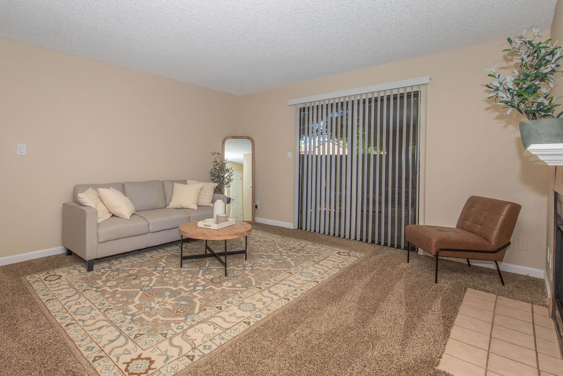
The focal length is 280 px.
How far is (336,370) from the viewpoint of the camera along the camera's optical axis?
167 cm

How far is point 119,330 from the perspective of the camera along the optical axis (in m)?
2.04

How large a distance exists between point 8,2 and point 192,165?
125 inches

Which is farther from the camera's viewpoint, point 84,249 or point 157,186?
point 157,186

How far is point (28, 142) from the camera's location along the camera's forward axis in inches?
139

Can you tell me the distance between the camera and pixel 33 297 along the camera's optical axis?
99.7 inches

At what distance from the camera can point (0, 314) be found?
7.33 feet

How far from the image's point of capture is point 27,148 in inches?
139

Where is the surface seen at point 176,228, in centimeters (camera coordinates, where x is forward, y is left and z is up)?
(401, 148, -57)

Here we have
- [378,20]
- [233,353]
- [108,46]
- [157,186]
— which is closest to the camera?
[233,353]

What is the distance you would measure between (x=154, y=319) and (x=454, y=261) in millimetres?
3520

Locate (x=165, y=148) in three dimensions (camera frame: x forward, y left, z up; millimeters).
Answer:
(4965, 2021, 686)

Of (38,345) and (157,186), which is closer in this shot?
(38,345)

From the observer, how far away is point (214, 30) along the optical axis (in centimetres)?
313

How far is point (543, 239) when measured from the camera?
313 cm

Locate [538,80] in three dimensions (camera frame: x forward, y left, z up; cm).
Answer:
(205, -185, 78)

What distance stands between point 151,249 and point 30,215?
4.94 feet

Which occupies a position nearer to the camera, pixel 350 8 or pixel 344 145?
pixel 350 8

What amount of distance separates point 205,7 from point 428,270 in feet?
11.9

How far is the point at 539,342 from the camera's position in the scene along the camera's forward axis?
1990mm

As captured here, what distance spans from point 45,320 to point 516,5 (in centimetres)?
479

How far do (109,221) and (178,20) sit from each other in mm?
2414

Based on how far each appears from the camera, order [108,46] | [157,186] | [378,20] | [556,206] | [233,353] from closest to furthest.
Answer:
[233,353], [556,206], [378,20], [108,46], [157,186]
